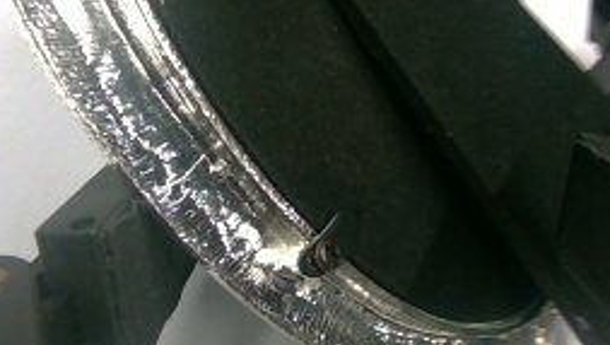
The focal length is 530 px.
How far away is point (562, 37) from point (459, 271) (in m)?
0.22

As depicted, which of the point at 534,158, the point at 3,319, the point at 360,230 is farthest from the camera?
the point at 534,158

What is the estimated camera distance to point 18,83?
0.14m

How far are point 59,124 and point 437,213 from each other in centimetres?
9.5

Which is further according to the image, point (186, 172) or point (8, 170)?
point (8, 170)

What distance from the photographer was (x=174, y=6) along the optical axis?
0.07 m

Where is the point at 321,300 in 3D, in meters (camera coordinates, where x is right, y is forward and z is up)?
(0.003, 0.078, -0.019)

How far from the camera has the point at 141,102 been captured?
0.219ft

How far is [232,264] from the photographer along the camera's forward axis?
0.236 ft

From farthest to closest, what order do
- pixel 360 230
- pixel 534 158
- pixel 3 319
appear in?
pixel 534 158
pixel 360 230
pixel 3 319

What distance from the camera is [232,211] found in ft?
0.23

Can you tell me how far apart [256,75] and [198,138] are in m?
0.02

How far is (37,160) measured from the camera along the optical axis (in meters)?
0.13

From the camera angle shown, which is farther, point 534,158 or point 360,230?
point 534,158

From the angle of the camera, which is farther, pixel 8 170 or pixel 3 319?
pixel 8 170

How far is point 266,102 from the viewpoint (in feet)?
0.26

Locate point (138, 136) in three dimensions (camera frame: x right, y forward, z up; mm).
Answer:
(-20, 67, 4)

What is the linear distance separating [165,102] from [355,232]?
0.115 ft

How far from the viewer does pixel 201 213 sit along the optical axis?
0.07 m

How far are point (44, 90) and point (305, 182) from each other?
9.0cm

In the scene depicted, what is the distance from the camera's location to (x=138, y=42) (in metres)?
0.07

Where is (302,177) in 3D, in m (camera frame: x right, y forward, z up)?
(0.000, 0.080, -0.001)
